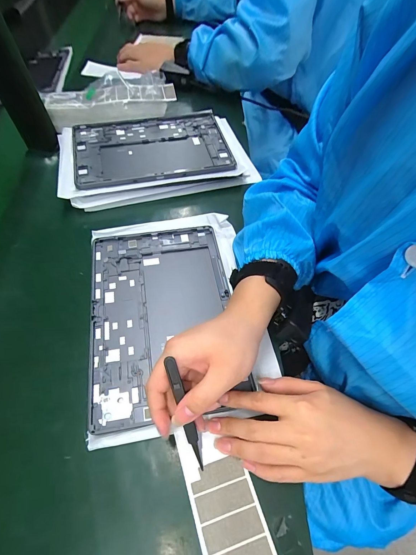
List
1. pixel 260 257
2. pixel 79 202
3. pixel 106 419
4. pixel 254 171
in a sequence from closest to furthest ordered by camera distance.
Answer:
1. pixel 106 419
2. pixel 260 257
3. pixel 79 202
4. pixel 254 171

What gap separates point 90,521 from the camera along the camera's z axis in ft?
0.70

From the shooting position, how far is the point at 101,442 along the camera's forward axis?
24.7cm

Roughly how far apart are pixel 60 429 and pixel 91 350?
3.26 inches

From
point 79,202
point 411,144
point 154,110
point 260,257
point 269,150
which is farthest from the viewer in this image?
point 269,150

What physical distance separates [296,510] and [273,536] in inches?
1.11

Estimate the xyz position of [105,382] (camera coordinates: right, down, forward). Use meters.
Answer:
(-0.107, 0.112, 0.283)

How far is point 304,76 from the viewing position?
686mm

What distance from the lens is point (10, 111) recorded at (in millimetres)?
523

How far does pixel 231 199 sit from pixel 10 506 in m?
0.48

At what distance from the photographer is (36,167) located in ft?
1.70

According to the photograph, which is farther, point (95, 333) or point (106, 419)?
point (95, 333)

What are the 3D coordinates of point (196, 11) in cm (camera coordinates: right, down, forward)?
(-3.2, -74.0, 92.2)

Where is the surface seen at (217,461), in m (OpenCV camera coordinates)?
(0.009, 0.174, 0.241)

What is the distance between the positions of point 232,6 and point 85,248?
0.94m

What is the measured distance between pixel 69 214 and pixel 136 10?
2.749ft

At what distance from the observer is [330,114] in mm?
296

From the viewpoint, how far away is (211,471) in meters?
0.24

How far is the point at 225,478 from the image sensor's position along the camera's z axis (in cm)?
23.2

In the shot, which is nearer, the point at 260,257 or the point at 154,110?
the point at 260,257

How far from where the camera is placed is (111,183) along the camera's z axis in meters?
0.46

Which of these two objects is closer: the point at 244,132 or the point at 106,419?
the point at 106,419

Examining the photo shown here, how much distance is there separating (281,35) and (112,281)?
512 mm
